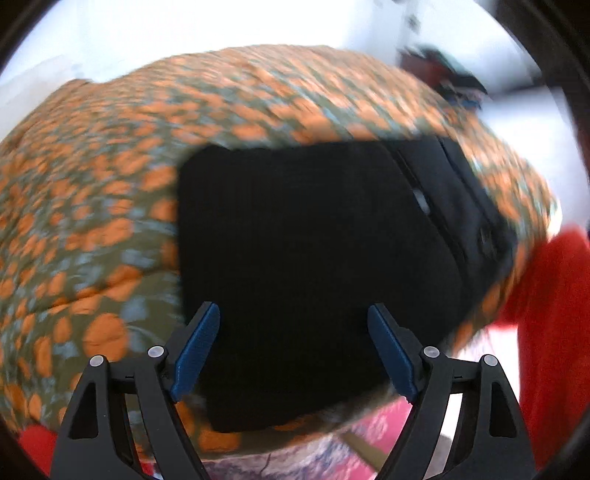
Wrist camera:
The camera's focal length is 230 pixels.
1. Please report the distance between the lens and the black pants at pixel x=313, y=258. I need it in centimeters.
18.6
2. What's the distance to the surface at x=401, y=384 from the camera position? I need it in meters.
0.065
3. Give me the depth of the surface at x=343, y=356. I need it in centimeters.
14.1
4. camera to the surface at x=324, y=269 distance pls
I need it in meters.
0.180
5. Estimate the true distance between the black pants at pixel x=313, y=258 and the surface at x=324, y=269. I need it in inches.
0.5
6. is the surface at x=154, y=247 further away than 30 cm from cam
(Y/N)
N.
